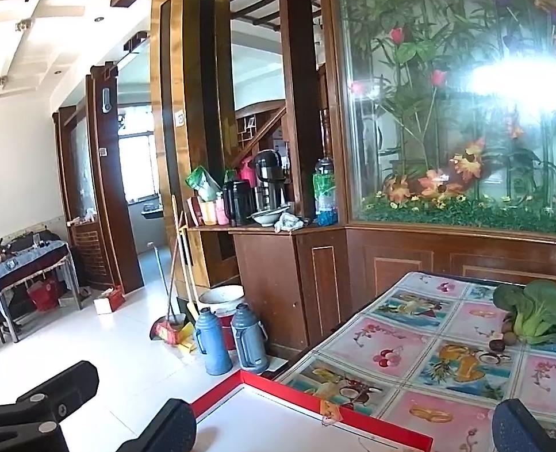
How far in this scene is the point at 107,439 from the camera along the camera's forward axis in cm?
129.8

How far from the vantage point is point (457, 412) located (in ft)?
1.048

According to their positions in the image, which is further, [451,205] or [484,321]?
[451,205]

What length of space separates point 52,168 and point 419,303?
5.028 meters

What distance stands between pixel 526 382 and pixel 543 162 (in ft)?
3.588

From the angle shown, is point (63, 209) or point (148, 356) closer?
point (148, 356)

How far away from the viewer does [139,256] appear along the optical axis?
13.451 ft

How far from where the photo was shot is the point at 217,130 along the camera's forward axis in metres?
2.216

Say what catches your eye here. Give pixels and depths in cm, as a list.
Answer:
- bok choy (539,311): 40.3 cm
- white floor (121,402): 158.6 cm

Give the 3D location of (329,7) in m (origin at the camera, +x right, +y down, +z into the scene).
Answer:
(0.181, -1.042, 1.428)

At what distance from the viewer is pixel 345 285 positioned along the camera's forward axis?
1.625 m

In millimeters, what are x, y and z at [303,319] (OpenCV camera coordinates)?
(117, 445, 1652)

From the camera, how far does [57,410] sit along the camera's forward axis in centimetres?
11.1

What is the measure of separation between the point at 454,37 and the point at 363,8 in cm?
44.5

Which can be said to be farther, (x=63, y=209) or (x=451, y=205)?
(x=63, y=209)

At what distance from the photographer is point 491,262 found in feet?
3.846

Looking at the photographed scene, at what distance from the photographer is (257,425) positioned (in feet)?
1.145

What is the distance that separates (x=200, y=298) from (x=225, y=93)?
1.313m
